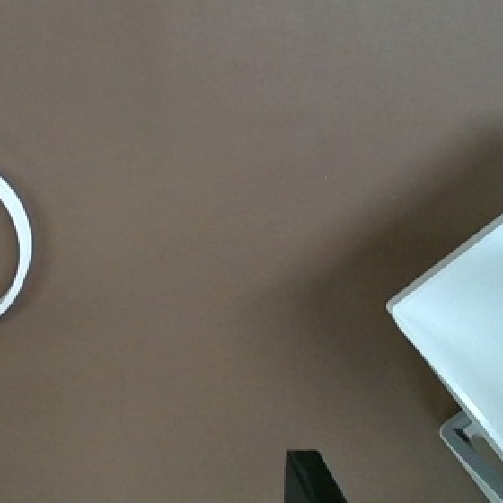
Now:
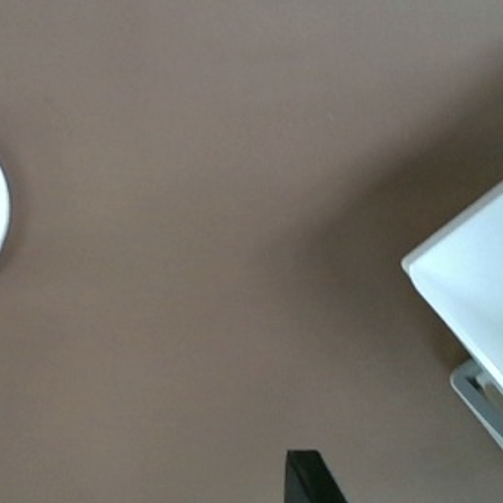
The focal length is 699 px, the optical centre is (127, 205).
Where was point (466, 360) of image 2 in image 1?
[454, 412]
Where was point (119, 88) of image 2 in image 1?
[137, 146]
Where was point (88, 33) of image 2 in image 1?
[111, 96]
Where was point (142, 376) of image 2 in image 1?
[148, 415]
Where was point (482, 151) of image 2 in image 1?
[464, 214]
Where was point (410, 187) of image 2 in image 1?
[399, 245]
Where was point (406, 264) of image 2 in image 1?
[391, 306]
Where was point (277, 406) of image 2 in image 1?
[275, 451]
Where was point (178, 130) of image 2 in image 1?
[188, 185]
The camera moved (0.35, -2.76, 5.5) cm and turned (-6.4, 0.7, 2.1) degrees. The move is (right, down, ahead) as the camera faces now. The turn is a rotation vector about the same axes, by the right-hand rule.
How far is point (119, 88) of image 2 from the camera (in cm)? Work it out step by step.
Same point in image 1: (137, 146)
Lens distortion: small
With the camera's turn undone = (137, 146) rotated by (6.4, -0.7, -2.1) degrees = (125, 66)
Shift in y = 66 - 88 = -22 px
Pixels from centre = 66 - 205 = -139 px
Depth = (focal length · move down - pixels from centre · move ahead) / shift = (699 · (-2.76) - (-139) · 5.5) / (-22) = (-1929.24 - (-764.5)) / (-22) = -1164.74 / (-22) = 52.9 cm
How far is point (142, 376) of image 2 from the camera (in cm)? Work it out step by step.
Same point in image 1: (148, 415)
Lens distortion: small
With the camera's turn undone = (148, 415) rotated by (6.4, -0.7, -2.1) degrees = (145, 332)
Shift in y = 332 - 376 = -44 px
Pixels from centre = 332 - 205 = 127 px
Depth = (focal length · move down - pixels from centre · move ahead) / shift = (699 · (-2.76) - 127 · 5.5) / (-44) = (-1929.24 - 698.5) / (-44) = -2627.74 / (-44) = 59.7 cm
